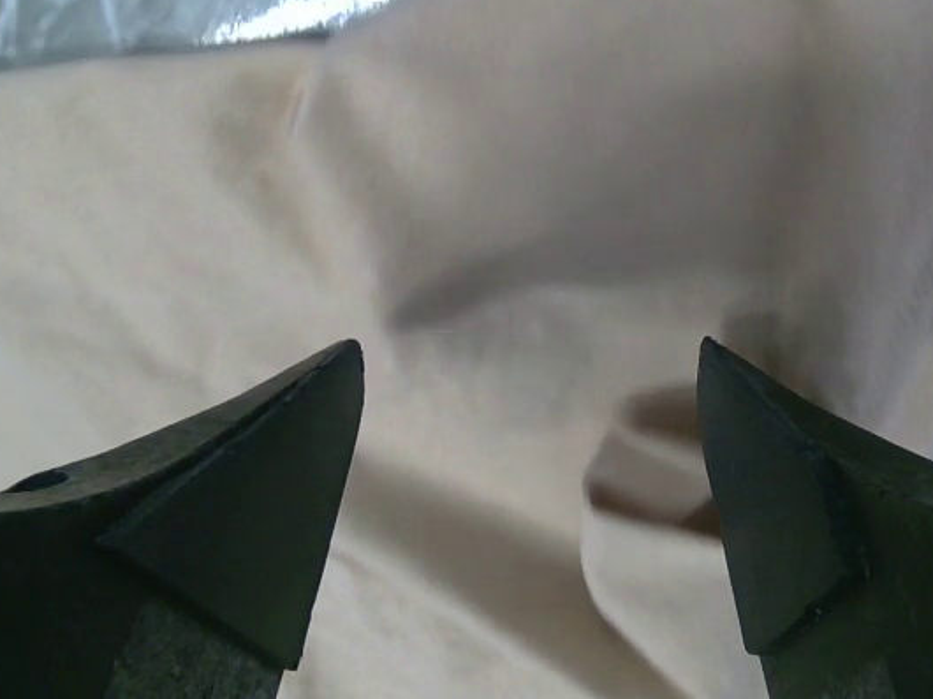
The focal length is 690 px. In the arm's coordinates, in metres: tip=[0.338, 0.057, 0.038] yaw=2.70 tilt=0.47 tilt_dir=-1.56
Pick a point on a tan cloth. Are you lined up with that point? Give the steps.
Tan cloth: at (741, 110)
Going straight down, the gripper lands at: (555, 301)
Offset right in the image ≈ 0.039 m
Offset up in the image ≈ 0.051 m
Image right, in the arm's axes = (cos(yaw), sin(yaw)) = (cos(2.70), sin(2.70)) = (-0.904, 0.427)
Image up, in the arm's axes = (-sin(yaw), cos(yaw)) = (-0.427, -0.904)
Move = offset right × image right + offset up × image up = 0.039 × (-0.904, 0.427) + 0.051 × (-0.427, -0.904) = (-0.057, -0.029) m
New position = tip + move = (0.338, 0.057) + (-0.057, -0.029) = (0.281, 0.028) m
Length of the move = √((-0.057)² + (-0.029)²) = 0.064 m
Lined up (within 0.02 m)? 0.064 ≥ 0.02, so no
